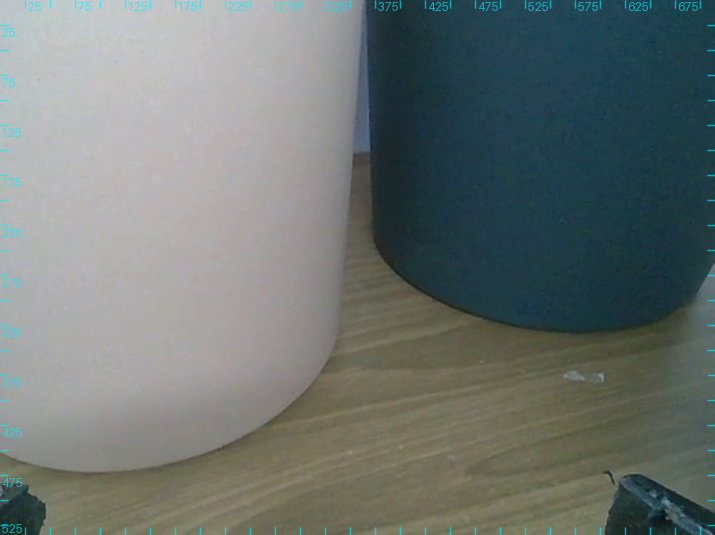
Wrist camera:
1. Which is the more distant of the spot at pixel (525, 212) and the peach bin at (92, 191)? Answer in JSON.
{"estimate": "spot at pixel (525, 212)"}
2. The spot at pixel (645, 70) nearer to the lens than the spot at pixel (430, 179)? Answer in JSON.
{"estimate": true}
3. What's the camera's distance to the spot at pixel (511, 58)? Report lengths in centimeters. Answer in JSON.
{"estimate_cm": 22.1}
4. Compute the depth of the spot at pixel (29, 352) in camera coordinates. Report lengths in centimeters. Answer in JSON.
{"estimate_cm": 17.3}
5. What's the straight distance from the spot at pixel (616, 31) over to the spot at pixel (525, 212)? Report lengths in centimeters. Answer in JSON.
{"estimate_cm": 7.5}
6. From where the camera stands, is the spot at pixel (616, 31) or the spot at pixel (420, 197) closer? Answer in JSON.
{"estimate": "spot at pixel (616, 31)"}
